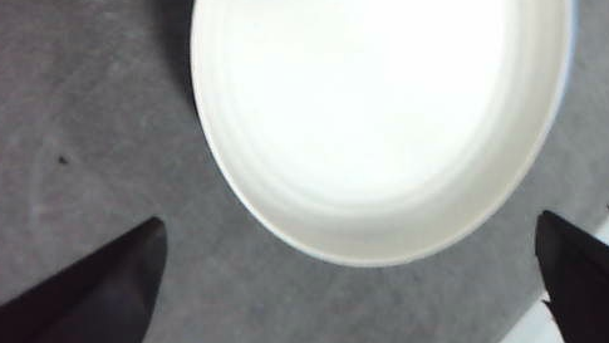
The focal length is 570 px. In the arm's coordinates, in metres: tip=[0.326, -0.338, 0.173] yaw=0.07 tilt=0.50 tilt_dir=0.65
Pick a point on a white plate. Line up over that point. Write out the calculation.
White plate: pixel (382, 37)
Going straight down, the gripper lands at: (226, 138)
Gap right in the picture ≈ 0.080 m
Gap up in the picture ≈ 0.043 m
Picture right, in the arm's axes = (cos(yaw), sin(yaw)) = (cos(0.07), sin(0.07)) = (0.998, 0.070)
Picture up, in the arm's axes = (-sin(yaw), cos(yaw)) = (-0.070, 0.998)
Move = gap right × picture right + gap up × picture up = 0.080 × (0.998, 0.070) + 0.043 × (-0.070, 0.998) = (0.077, 0.049) m
Target = tip + move = (0.326, -0.338) + (0.077, 0.049) = (0.403, -0.289) m
Distance to move = √(0.077² + 0.049²) = 0.091 m
Lined up before the move (within 0.02 m)? 0.091 ≥ 0.02, so no
